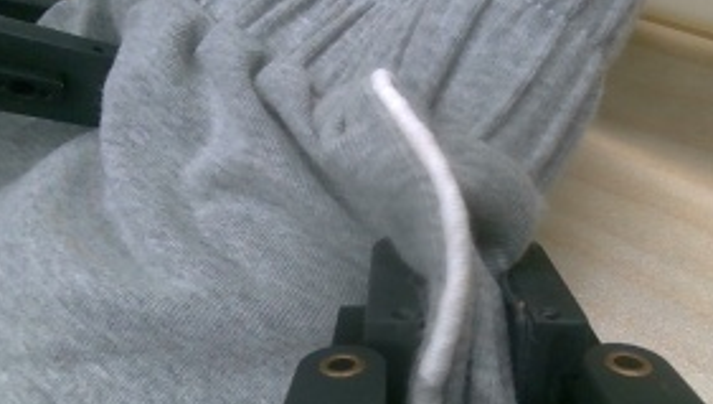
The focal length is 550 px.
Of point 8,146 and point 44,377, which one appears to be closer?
point 44,377

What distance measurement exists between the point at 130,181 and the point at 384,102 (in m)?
0.06

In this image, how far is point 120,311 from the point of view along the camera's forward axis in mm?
99

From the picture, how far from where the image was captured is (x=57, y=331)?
10.1 cm

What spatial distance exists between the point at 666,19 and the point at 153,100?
11.9cm

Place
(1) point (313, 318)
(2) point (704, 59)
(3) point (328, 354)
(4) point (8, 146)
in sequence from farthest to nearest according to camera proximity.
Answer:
(4) point (8, 146), (2) point (704, 59), (1) point (313, 318), (3) point (328, 354)

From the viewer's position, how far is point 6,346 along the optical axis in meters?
0.10

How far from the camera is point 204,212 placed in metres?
0.11

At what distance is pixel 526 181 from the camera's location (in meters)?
0.08

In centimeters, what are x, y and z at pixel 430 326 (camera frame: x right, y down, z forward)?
(1.0, 1.7, 7.3)

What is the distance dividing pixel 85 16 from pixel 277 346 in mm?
109

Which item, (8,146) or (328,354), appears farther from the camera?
(8,146)

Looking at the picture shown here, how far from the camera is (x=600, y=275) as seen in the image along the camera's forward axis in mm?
107

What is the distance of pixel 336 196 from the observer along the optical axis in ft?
0.32

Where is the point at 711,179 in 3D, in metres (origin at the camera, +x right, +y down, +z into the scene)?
(0.074, -0.005, 0.110)

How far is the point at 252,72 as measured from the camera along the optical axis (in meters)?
0.12

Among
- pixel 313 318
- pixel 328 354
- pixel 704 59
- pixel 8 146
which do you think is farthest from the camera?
pixel 8 146

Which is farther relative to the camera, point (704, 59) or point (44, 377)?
point (704, 59)

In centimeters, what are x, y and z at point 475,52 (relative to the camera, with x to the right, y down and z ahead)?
(1.9, -2.4, 8.9)

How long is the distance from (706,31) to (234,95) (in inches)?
4.28

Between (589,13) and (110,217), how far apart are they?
101 millimetres

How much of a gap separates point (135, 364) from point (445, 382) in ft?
0.18

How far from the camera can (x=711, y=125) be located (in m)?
0.12
